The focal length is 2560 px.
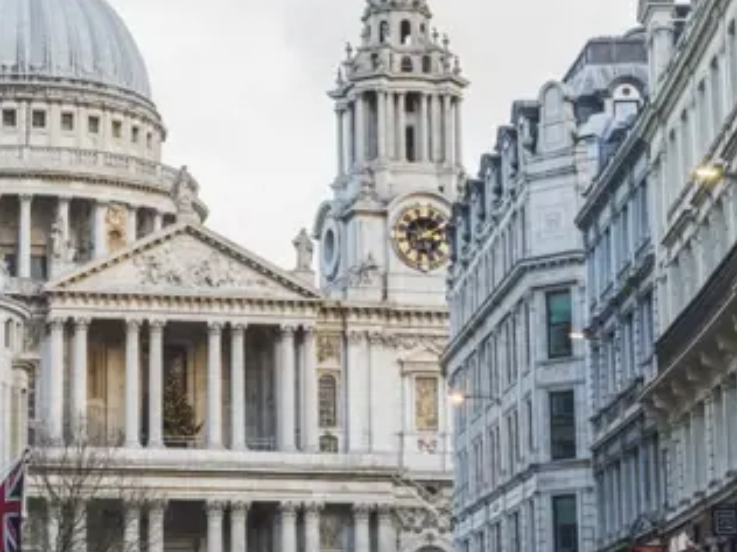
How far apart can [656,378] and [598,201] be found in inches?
668

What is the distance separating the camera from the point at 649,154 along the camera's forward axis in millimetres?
69773

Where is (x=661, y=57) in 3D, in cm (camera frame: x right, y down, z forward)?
(796, -597, 7017)

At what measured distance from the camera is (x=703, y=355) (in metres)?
58.4

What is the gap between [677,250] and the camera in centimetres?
6420

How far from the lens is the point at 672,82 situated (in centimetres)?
6460

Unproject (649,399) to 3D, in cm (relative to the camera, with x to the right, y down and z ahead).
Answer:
(722, 317, 6652)

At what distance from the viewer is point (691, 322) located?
193 ft

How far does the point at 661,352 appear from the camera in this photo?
6408 cm

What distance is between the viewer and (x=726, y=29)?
57.6 m

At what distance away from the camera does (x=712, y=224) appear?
59319 millimetres

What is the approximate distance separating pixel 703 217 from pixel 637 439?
46.6 feet

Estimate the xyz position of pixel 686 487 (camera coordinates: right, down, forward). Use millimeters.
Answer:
(7922, 5285, 64574)

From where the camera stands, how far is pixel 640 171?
236ft

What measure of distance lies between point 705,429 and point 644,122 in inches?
431
